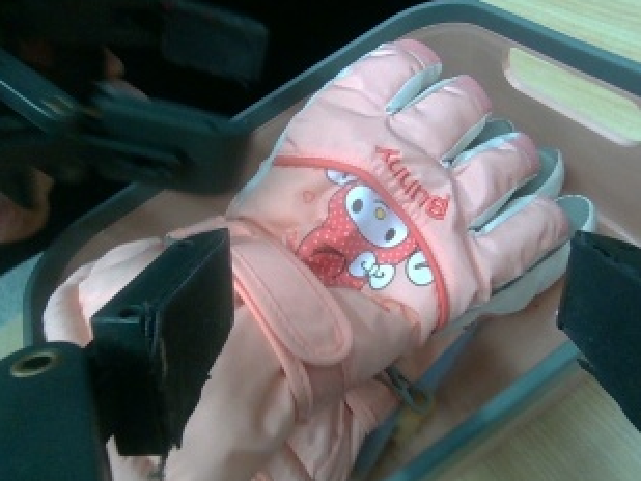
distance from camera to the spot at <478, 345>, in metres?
~0.212 metres
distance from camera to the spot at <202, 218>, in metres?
~0.262 metres
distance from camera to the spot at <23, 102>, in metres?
~0.114 metres
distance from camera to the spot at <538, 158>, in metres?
~0.180 metres
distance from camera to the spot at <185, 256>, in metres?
~0.076 metres
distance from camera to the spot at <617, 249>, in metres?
~0.075 metres
